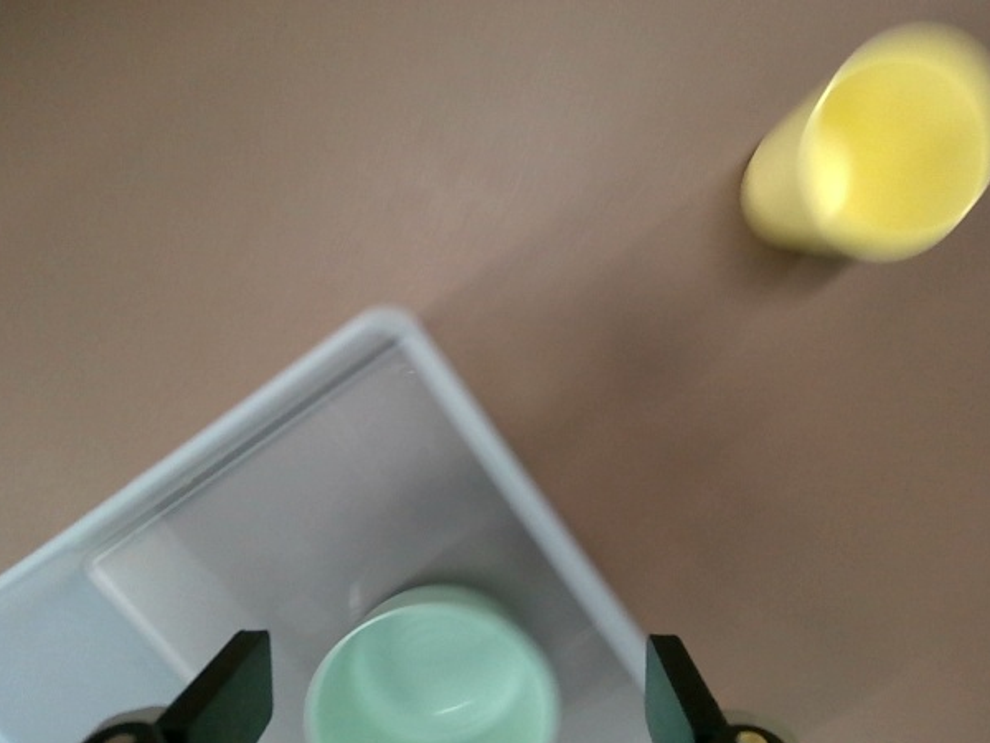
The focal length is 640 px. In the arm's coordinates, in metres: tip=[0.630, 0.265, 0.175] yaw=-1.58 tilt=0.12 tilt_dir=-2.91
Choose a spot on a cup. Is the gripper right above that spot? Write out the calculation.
Cup: at (886, 156)
Spot straight below the gripper: (473, 452)
Gap right in the image ≈ 0.196 m
Gap up in the image ≈ 0.145 m
Image right, in the arm's axes = (cos(yaw), sin(yaw)) = (cos(-1.58), sin(-1.58)) = (-0.009, -1.000)
Image up, in the arm's axes = (-sin(yaw), cos(yaw)) = (1.000, -0.009)
Move = gap right × image right + gap up × image up = 0.196 × (-0.009, -1.000) + 0.145 × (1.000, -0.009) = (0.143, -0.197) m
Target = tip + move = (0.630, 0.265) + (0.143, -0.197) = (0.773, 0.068) m
Length of the move = √(0.143² + (-0.197)²) = 0.243 m
Lined up (within 0.02 m)? 0.243 ≥ 0.02, so no
